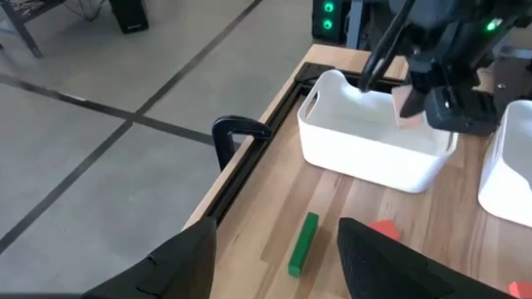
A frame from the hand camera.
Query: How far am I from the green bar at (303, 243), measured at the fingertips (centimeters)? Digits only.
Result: 27.2
